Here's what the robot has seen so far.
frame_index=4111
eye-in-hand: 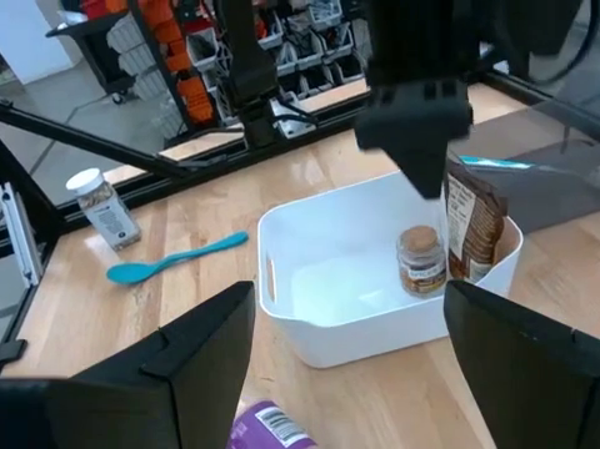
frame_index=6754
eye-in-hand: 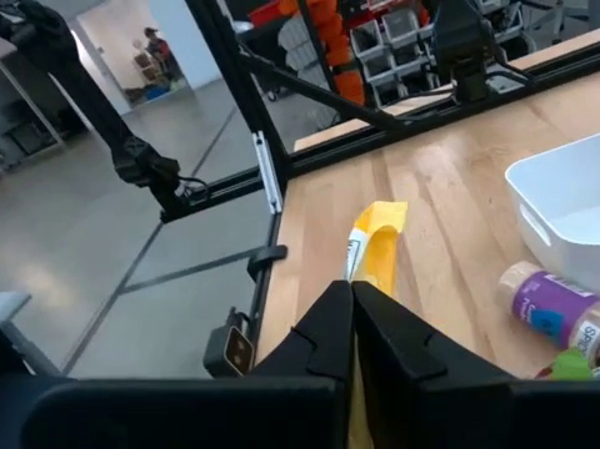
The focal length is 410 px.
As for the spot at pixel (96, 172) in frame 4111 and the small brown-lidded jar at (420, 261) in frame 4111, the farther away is the spot at pixel (96, 172) in frame 4111.
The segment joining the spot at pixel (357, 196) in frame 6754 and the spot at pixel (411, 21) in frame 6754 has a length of 183 cm.
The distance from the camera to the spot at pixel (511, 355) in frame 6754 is 32 cm.
